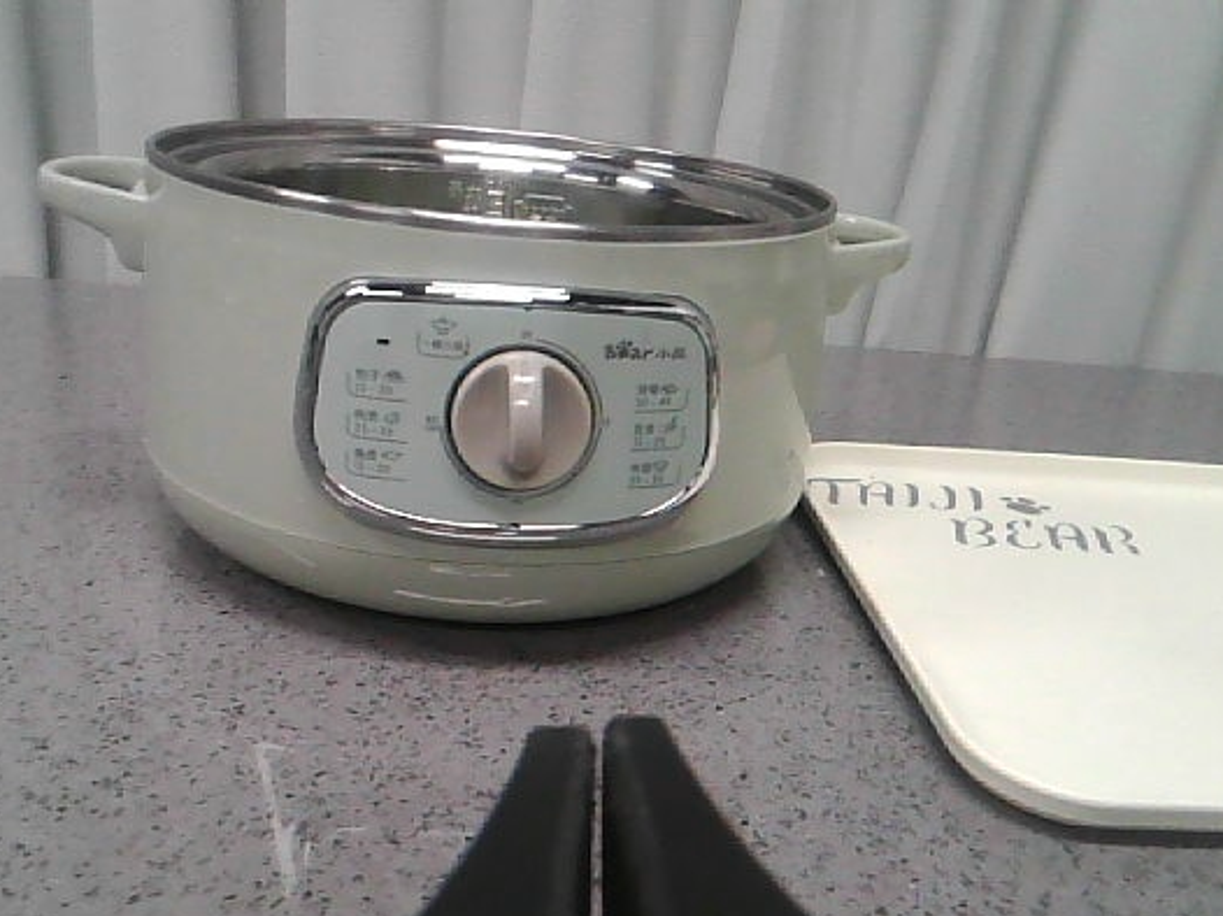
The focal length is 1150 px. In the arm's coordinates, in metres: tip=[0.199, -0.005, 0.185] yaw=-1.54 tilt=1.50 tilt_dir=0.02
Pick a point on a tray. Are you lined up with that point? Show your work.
Tray: at (1124, 638)
Where the gripper would land if it went straight down: below the picture
Offset right in the picture ≈ 0.204 m
Offset up in the picture ≈ 0.246 m
Picture right, in the arm's axes = (cos(yaw), sin(yaw)) = (cos(-1.54), sin(-1.54)) = (0.031, -1.000)
Picture up, in the arm's axes = (-sin(yaw), cos(yaw)) = (1.000, 0.031)
Move = offset right · picture right + offset up · picture up = 0.204 · (0.031, -1.000) + 0.246 · (1.000, 0.031) = (0.252, -0.196) m
Target = tip + move = (0.199, -0.005) + (0.252, -0.196) = (0.451, -0.201) m
Distance to move = √(0.252² + (-0.196)²) = 0.319 m
Lined up (within 0.02 m)? 0.319 ≥ 0.02, so no
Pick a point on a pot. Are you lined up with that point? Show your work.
Pot: at (480, 373)
Where the gripper would land if it went straight down: below the picture
Offset right in the picture ≈ -0.023 m
Offset up in the picture ≈ 0.198 m
Picture right, in the arm's axes = (cos(yaw), sin(yaw)) = (cos(-1.54), sin(-1.54)) = (0.031, -1.000)
Picture up, in the arm's axes = (-sin(yaw), cos(yaw)) = (1.000, 0.031)
Move = offset right · picture right + offset up · picture up = -0.023 · (0.031, -1.000) + 0.198 · (1.000, 0.031) = (0.197, 0.029) m
Target = tip + move = (0.199, -0.005) + (0.197, 0.029) = (0.396, 0.024) m
Distance to move = √(0.197² + 0.029²) = 0.199 m
Lined up (within 0.02 m)? 0.199 ≥ 0.02, so no
